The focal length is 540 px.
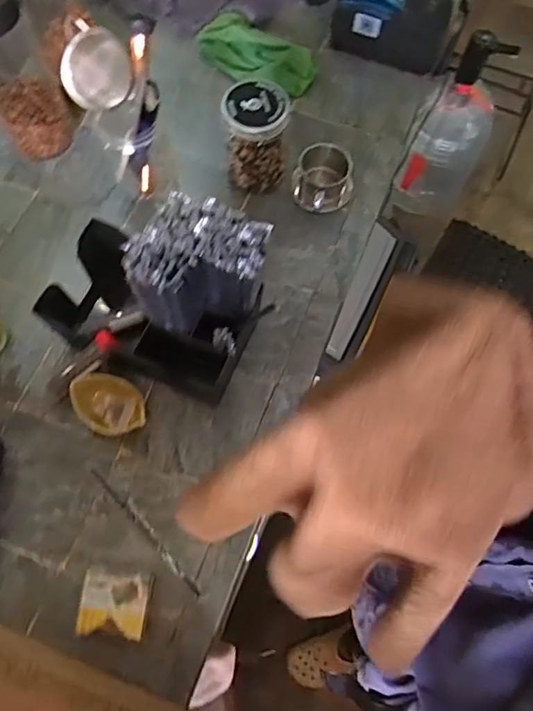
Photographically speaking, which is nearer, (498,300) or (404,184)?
(498,300)

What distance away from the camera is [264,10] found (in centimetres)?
96.2

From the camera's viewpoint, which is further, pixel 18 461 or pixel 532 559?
pixel 18 461

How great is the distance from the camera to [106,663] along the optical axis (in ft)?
1.950

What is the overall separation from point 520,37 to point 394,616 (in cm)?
227.9

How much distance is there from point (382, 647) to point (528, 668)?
0.095 m

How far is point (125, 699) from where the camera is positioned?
51.8 cm

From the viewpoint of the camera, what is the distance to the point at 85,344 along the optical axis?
71.8 centimetres

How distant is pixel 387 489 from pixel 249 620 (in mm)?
1465

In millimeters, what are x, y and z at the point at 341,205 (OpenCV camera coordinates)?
(114, -227, 811)

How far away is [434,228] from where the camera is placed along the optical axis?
82.92 inches

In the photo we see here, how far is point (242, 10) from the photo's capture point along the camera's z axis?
923 millimetres

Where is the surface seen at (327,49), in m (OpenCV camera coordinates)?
(0.106, -0.533, 0.936)

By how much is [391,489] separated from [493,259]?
1.913 metres

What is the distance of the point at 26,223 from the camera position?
0.790m

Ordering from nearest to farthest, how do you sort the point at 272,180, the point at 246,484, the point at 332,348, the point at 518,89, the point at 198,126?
the point at 246,484, the point at 272,180, the point at 198,126, the point at 332,348, the point at 518,89

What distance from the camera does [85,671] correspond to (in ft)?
1.795

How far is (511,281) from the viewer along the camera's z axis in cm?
200.8

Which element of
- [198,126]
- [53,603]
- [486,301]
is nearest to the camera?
[486,301]

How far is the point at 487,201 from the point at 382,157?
144.3 cm

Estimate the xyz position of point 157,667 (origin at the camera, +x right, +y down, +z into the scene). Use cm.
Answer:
(-12.0, 34.5, 59.3)

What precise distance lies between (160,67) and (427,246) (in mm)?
1475

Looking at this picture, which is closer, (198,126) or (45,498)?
(45,498)
